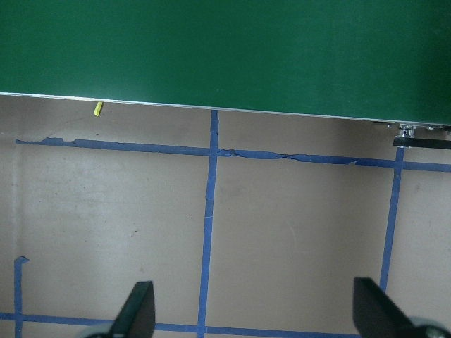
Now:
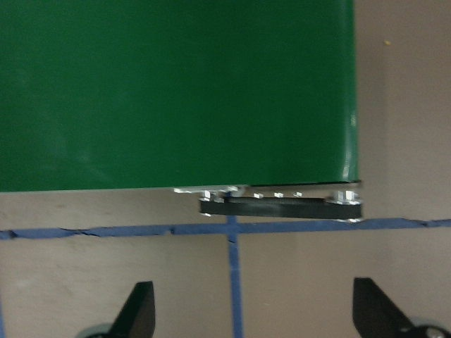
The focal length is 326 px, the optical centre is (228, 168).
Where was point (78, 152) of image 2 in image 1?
[342, 89]
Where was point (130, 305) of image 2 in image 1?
on the gripper
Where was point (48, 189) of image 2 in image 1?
[318, 112]
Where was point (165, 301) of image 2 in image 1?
[341, 214]
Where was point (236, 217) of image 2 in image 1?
[404, 156]
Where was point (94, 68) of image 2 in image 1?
[361, 33]
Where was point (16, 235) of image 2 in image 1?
[236, 154]
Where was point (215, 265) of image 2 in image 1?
[382, 191]
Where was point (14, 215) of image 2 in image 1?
[237, 139]
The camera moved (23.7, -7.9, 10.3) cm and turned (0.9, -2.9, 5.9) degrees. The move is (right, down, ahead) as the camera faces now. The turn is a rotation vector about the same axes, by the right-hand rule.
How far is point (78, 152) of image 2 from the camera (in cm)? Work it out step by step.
Match in image 1: (342, 89)
Lens distortion: small
With the camera's turn undone = (342, 89) rotated by (-0.9, 2.9, -5.9) degrees = (352, 81)
Disparity in x = 352 - 78 = 274 px
Pixels from centre = 352 - 228 = 124 px
Depth = (focal length · move right - pixels from centre · move ahead) / disparity = (326 · 23.7 - 124 · 10.3) / 274 = (7726.2 - 1277.2) / 274 = 6449 / 274 = 23.5 cm
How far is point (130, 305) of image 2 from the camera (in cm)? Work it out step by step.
Match in image 1: it moves with the camera, so can't triangulate
Depth ≈ 12.3 cm
